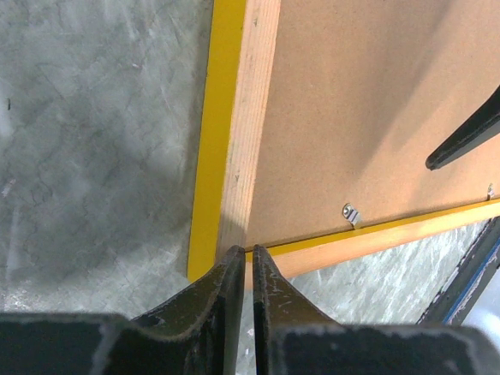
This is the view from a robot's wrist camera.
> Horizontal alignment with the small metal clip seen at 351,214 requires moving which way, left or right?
right
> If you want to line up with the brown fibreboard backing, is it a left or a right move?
right
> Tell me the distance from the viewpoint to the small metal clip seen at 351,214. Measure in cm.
21.0 cm
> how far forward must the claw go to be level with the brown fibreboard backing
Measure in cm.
9.5 cm
